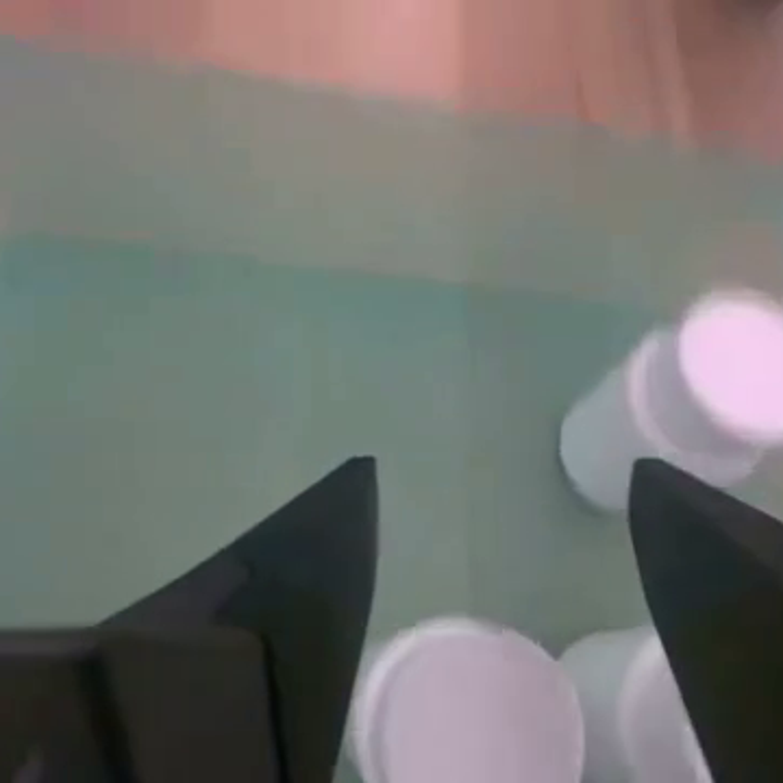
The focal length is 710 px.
**Question:** In the wrist camera, up or down from the end effector centerline, how far is the round cap at pixel (x=749, y=346)?
**Answer:** In the tool frame, the up-or-down offset from the tool line to the round cap at pixel (x=749, y=346) is 1.1 centimetres up.

**Question:** How much approach distance remains between the fingertips and the round cap at pixel (x=749, y=346)?
**Answer:** Looking down the gripper's axis, the fingertips are behind the round cap at pixel (x=749, y=346) by 5.2 centimetres.

**Question:** is the round cap at pixel (x=749, y=346) on the gripper's right side
Return a boolean.
**Answer:** true

